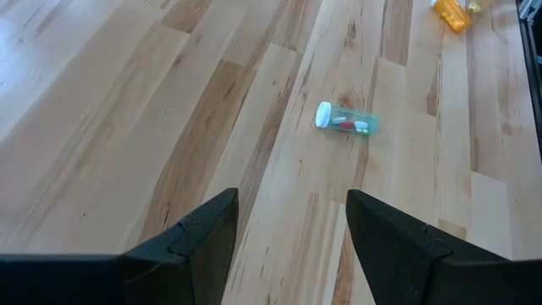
What up/down adjustment of the end effector, in its own frame, centers it on the yellow bottle at [460, 21], in centimeters? Use a full sentence.
=> The gripper-frame vertical offset from the gripper line to the yellow bottle at [460, 21] comes out to 10.3 centimetres up.
Is the white cap at [324, 108] positioned to the left or right of the gripper in this frame? Use a full sentence.
=> The side of the gripper that the white cap at [324, 108] is on is the right.
If the gripper moves 40 centimetres in the direction it points, is it still short of the white cap at [324, 108], or not?
=> No
Need to know: does aligning with the yellow bottle at [460, 21] require a leftward move of the jaws?
=> No
What is the remaining forward travel for the fingers to reach the yellow bottle at [460, 21], in centimeters? Use a full sentence.
=> Ignoring sideways offset, the yellow bottle at [460, 21] is ahead of the fingertips along the gripper's pointing direction by 34.2 centimetres.
